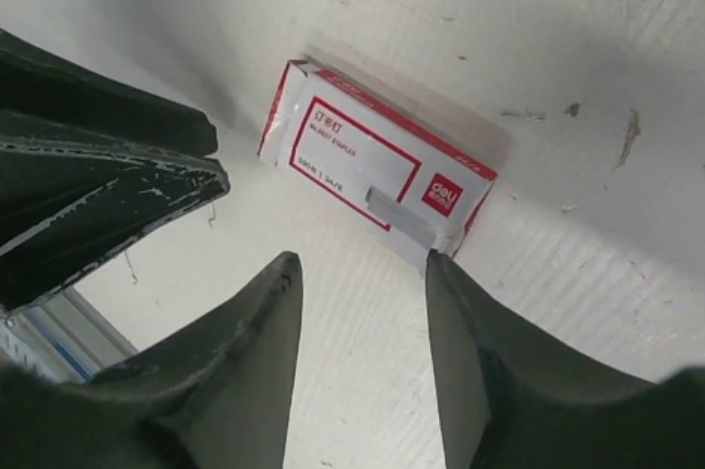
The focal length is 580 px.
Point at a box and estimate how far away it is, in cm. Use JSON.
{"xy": [415, 190], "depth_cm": 17.7}
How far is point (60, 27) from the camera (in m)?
0.269
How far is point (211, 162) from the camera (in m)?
0.197
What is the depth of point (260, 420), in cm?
9.2
